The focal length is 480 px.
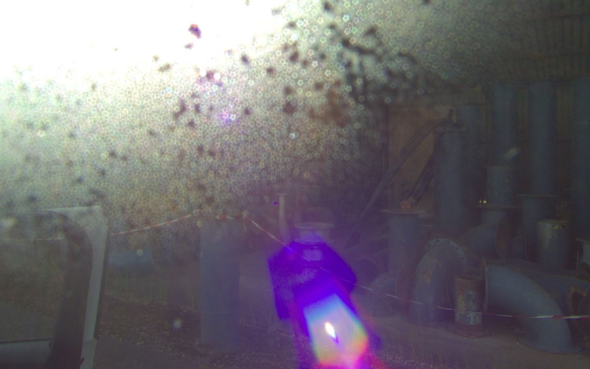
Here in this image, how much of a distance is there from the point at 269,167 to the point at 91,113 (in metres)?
8.38

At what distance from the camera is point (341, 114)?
19591 mm

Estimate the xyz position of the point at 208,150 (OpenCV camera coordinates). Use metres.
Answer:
(-3.00, -1.12, 16.32)

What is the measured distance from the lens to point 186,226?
711 cm

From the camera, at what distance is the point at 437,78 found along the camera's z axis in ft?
54.3

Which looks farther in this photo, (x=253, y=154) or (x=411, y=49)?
(x=253, y=154)

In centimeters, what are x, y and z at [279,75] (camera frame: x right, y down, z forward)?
(-57, -375, 1709)

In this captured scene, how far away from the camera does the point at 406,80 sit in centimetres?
1670

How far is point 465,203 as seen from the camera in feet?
20.8

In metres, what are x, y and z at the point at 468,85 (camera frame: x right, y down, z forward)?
(5.99, -3.33, 17.21)

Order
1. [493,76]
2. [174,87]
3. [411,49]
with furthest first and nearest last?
[174,87] → [493,76] → [411,49]

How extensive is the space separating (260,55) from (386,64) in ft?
13.1

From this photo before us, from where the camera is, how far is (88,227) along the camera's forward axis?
6.21 meters

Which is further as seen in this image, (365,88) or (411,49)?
(365,88)

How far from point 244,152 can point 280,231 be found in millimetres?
10052

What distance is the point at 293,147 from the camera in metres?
20.7

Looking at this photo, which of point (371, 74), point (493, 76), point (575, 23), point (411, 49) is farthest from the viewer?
point (371, 74)

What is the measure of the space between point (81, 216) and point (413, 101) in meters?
14.4

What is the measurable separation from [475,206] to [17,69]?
654 inches

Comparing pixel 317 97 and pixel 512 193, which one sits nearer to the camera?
pixel 512 193

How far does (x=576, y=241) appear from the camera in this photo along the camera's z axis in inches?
251

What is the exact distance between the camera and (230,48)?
14.4 m

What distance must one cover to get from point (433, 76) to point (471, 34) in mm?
4556
